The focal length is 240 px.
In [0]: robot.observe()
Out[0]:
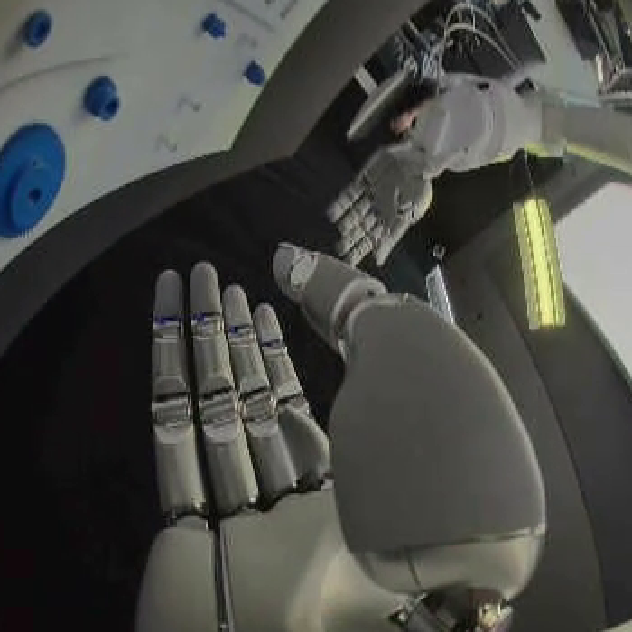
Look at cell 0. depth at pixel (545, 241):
55.3 cm.
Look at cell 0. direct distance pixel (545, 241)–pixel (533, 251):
5.4 cm.
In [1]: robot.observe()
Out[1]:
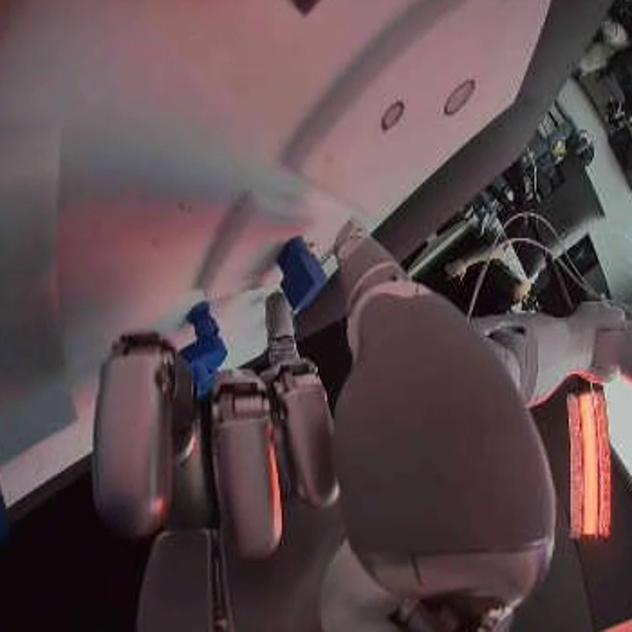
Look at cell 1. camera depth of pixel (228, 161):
7.3 cm.
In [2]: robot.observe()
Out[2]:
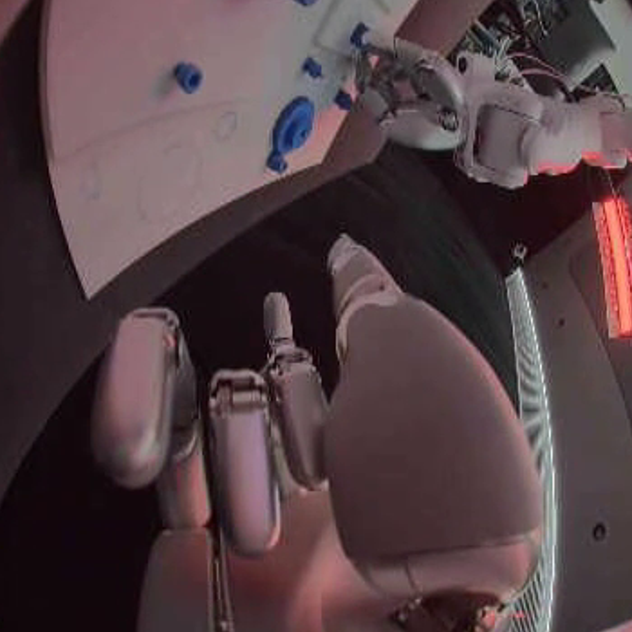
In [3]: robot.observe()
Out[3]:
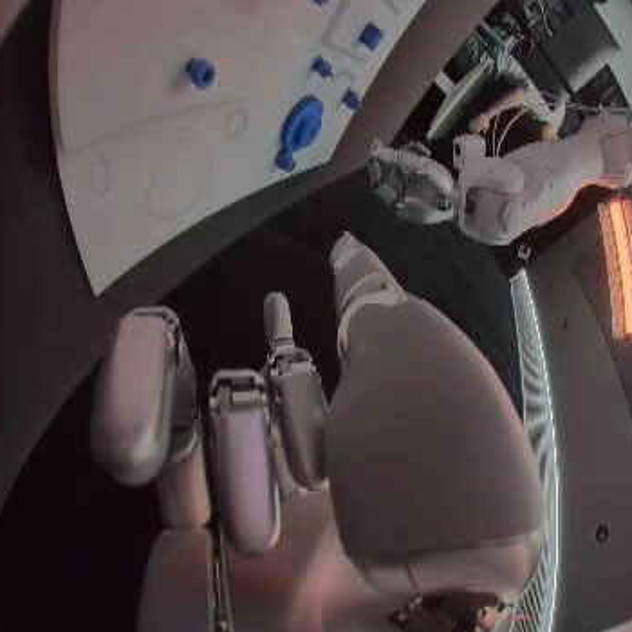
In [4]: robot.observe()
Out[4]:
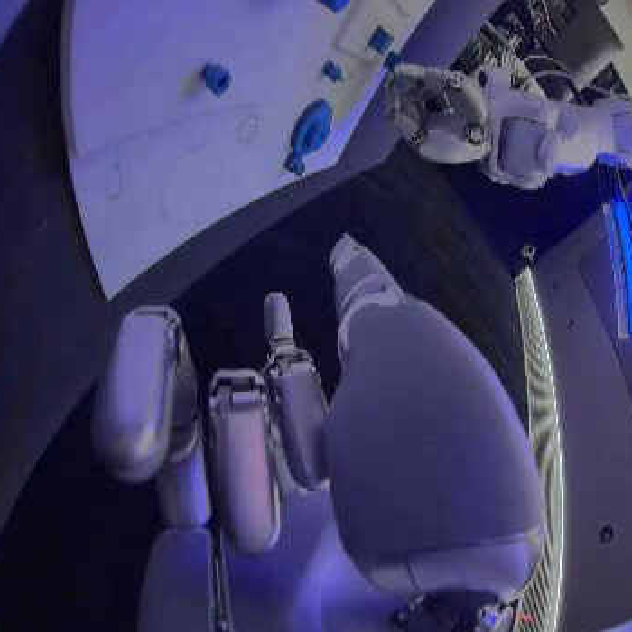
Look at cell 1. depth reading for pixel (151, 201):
6.2 cm.
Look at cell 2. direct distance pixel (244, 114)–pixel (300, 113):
7.4 cm.
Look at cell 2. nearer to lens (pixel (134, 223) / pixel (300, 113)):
Pixel (134, 223).
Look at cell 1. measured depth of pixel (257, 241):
11.1 cm.
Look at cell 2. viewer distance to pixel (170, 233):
22.2 cm.
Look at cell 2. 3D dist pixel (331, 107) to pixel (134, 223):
28.2 cm.
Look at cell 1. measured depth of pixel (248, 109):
6.2 cm.
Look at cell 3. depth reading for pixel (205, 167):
19.8 cm.
